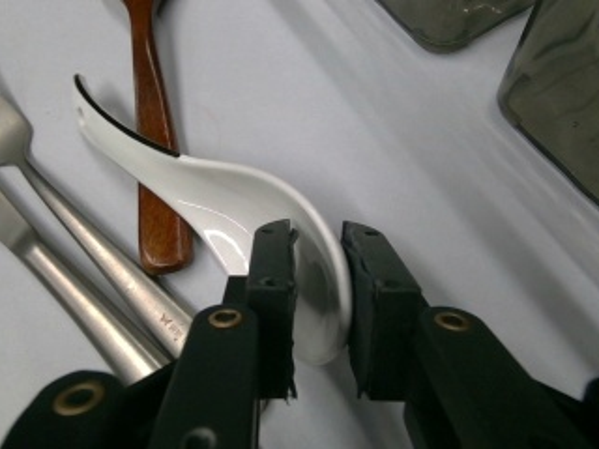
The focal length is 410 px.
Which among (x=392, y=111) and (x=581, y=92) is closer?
(x=581, y=92)

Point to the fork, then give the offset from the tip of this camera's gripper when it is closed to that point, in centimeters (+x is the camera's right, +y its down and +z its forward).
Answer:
(19, 152), offset (-10.8, -3.4, 3.5)

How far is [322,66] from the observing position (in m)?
0.14

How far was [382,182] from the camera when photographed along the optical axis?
0.12 m

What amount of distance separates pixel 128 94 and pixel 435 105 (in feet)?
0.36

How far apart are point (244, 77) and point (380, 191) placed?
67mm

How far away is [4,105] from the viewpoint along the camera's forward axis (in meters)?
0.16

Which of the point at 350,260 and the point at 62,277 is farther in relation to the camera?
the point at 62,277

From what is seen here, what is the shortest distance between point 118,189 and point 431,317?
0.365ft

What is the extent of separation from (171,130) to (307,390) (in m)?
0.09

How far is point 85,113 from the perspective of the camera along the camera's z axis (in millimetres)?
124

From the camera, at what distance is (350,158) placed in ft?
0.42

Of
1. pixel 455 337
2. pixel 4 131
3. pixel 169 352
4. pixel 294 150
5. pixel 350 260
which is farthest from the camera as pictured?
pixel 4 131

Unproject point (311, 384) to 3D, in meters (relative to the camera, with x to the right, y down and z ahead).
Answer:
(0.003, 0.041, 0.104)

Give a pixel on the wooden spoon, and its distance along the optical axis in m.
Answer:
(165, 232), 0.121 m

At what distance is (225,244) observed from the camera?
101 mm

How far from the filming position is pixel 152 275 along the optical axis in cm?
12.2

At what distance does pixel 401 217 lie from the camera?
0.12 meters

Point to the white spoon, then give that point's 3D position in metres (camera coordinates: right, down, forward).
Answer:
(236, 199), at (-0.016, -0.006, 0.101)

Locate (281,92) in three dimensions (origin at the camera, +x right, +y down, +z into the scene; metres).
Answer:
(-0.006, -0.046, 0.141)
